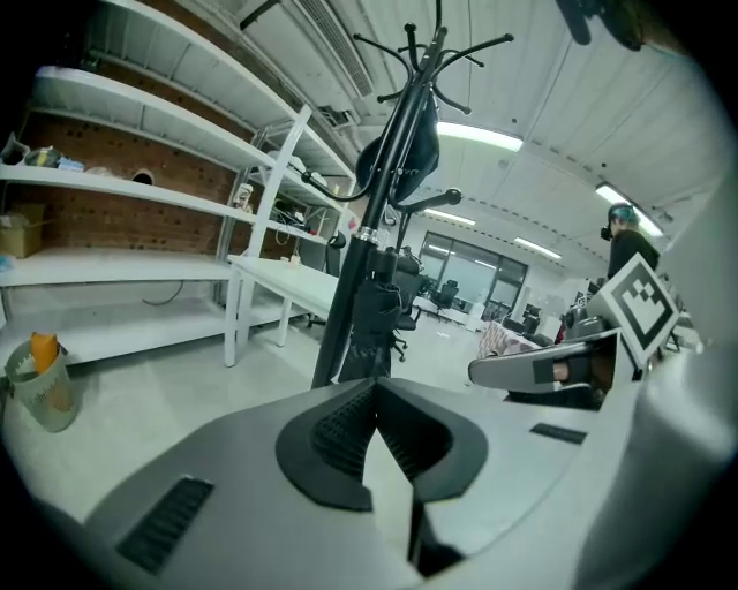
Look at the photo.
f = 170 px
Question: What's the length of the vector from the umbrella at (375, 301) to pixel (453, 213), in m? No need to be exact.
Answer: 4.5

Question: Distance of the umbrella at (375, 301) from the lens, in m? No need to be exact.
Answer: 0.2

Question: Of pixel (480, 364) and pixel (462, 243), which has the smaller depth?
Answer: pixel (480, 364)

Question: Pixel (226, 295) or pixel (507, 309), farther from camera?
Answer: pixel (507, 309)

